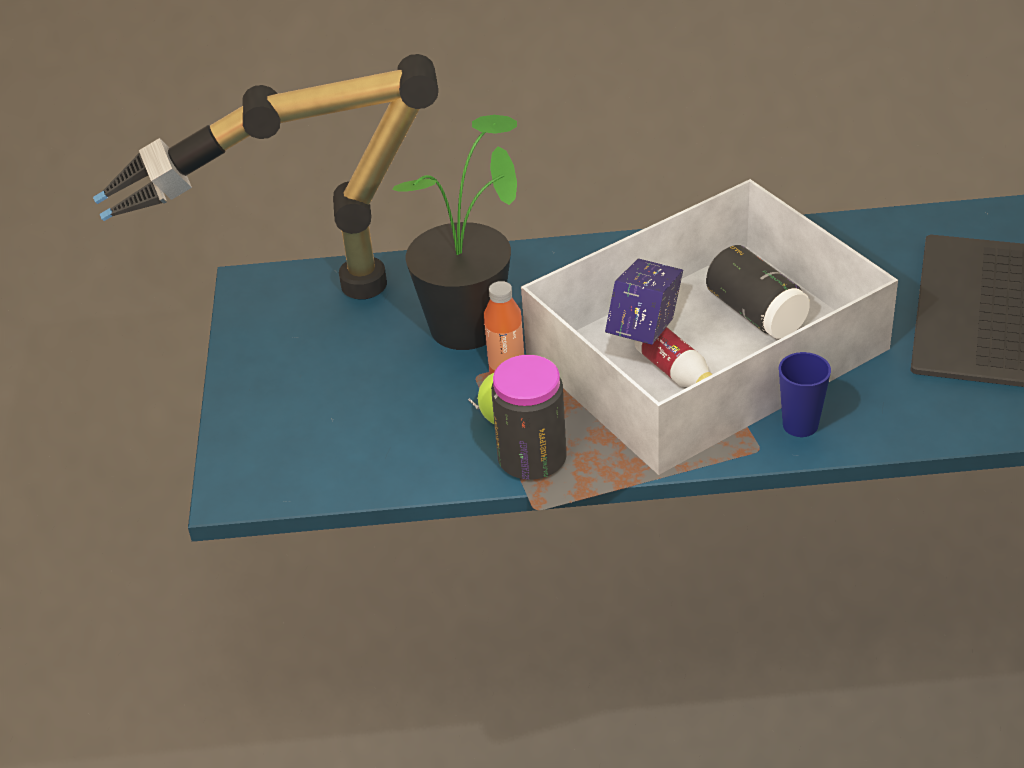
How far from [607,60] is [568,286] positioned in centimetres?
208.3

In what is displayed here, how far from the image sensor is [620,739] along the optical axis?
262.6cm

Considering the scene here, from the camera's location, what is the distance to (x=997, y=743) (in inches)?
101.43

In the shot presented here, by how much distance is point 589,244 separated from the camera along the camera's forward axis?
8.049 feet

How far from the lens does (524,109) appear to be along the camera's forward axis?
4.046 meters

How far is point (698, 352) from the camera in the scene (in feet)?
7.377

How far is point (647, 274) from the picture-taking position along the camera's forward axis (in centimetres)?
217.2

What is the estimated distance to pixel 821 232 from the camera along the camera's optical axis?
88.45 inches

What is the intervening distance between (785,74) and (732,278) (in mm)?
1975

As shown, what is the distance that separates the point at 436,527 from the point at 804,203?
4.089ft

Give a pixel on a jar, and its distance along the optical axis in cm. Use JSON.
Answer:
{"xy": [757, 291], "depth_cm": 222.8}

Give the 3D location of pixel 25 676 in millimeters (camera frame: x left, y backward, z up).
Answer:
(836, -2799, -503)

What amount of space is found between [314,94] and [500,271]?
347 mm

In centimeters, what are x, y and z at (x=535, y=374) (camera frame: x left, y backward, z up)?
(-2.9, -202.2, 1.2)

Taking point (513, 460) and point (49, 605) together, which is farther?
point (49, 605)

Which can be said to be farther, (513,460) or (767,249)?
(767,249)

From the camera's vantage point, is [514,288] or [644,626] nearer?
[514,288]

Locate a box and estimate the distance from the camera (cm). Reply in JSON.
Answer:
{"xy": [643, 301], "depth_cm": 212.0}

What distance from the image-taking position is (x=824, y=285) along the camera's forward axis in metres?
2.293
